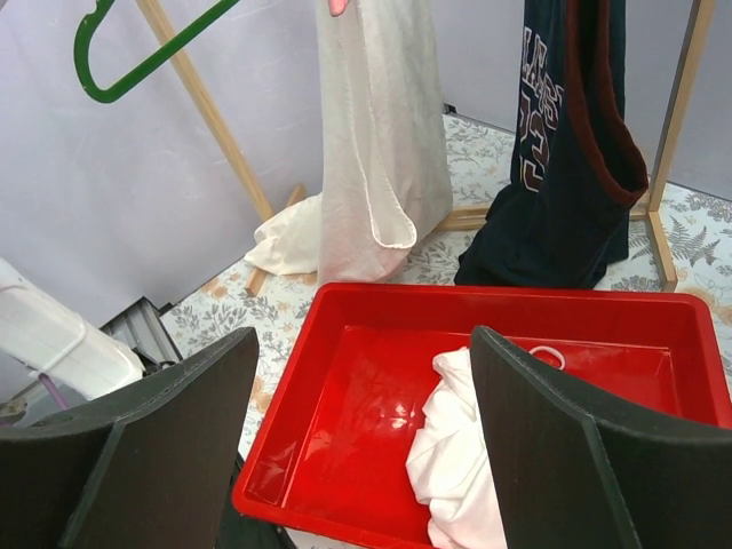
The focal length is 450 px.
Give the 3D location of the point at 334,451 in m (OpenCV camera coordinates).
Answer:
(-0.037, 0.201, 0.525)

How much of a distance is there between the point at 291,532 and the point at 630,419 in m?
0.496

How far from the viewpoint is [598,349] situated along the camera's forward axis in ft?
1.693

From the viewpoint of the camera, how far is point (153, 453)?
7.8cm

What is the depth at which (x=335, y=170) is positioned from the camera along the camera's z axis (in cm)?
45.8

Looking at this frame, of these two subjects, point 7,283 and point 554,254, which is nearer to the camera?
point 7,283

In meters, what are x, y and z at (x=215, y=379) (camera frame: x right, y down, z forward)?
(-0.037, 0.024, 0.109)

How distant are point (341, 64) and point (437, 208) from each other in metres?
0.316

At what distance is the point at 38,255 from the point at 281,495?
0.528 meters

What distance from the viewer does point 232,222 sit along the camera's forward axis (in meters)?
0.850

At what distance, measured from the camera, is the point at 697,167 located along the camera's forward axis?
639 millimetres

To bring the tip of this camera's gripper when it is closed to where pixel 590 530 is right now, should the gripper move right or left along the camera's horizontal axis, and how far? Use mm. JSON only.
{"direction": "right", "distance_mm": 37}

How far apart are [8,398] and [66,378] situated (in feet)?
1.460

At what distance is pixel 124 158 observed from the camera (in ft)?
2.264

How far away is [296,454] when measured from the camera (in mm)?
529

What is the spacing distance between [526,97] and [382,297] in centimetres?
30.0

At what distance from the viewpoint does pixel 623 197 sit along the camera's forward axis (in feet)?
1.208

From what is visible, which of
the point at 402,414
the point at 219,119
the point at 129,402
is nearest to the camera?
the point at 129,402

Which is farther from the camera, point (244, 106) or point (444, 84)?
point (444, 84)

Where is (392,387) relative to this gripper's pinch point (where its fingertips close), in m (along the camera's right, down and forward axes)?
(0.034, 0.115, 0.410)

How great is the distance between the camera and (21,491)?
0.052 m

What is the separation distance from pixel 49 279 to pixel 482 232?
0.669 meters

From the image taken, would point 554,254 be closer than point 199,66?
Yes

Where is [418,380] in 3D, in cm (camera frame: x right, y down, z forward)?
(6.4, 12.4, 55.5)

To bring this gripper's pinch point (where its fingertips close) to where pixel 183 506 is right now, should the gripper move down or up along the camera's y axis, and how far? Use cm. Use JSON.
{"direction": "down", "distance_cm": 2.7}

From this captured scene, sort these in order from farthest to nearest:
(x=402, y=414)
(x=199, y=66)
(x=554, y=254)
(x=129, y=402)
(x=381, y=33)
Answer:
1. (x=199, y=66)
2. (x=402, y=414)
3. (x=554, y=254)
4. (x=381, y=33)
5. (x=129, y=402)

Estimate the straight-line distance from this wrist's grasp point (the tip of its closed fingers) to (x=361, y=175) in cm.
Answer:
33.1
